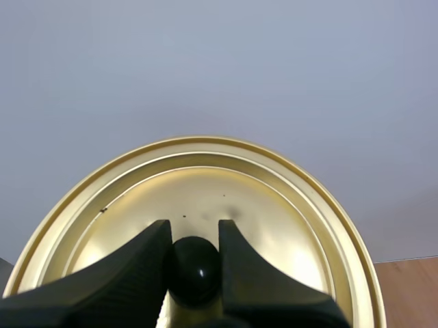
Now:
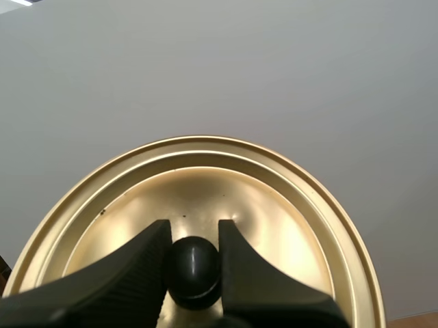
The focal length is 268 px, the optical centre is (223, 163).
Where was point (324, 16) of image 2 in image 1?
out of view
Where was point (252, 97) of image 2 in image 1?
out of view
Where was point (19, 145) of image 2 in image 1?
out of view
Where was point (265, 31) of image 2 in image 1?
out of view
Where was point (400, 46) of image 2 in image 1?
out of view
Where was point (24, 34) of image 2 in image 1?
out of view
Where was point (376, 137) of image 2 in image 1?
out of view
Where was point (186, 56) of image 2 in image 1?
out of view
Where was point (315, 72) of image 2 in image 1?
out of view
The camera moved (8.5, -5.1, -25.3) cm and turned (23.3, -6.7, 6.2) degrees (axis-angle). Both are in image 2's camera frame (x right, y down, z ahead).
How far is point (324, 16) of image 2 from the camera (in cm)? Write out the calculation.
Same point in image 1: out of view, so can't triangulate
Depth by eye ≈ 37.2 cm
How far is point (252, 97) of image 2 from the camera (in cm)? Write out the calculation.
Same point in image 1: out of view, so can't triangulate
Depth by eye ≈ 41.1 cm
